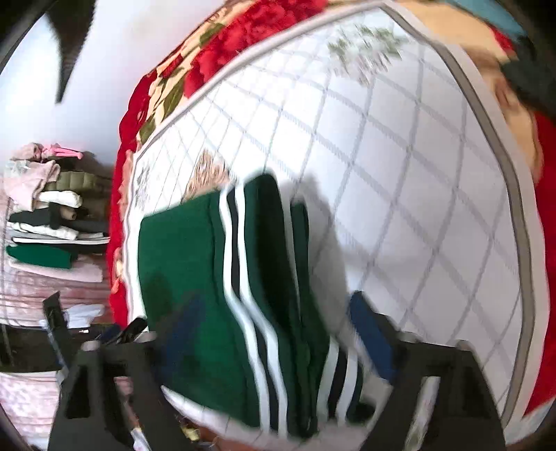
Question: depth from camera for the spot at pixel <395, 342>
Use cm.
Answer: It's roughly 6.0 cm from the lens.

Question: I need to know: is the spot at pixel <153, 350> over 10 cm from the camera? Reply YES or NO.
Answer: NO

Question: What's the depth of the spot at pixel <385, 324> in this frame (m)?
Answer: It's about 0.072 m away.

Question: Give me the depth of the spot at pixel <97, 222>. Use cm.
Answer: Depth: 107.3 cm.

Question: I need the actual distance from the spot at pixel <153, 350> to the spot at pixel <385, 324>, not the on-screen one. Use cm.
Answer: My estimate is 8.9 cm.

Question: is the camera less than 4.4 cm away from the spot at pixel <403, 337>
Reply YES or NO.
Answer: NO

